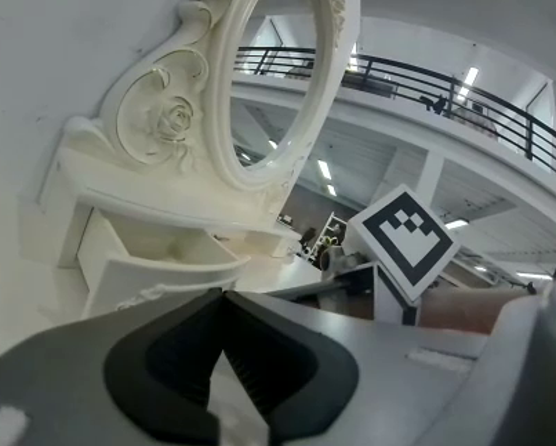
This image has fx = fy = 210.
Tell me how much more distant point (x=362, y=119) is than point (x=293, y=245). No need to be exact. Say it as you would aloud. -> one hundred ninety-two centimetres
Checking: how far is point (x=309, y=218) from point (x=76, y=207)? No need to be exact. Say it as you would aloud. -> six hundred twenty-eight centimetres
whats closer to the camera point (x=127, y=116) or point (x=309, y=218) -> point (x=127, y=116)
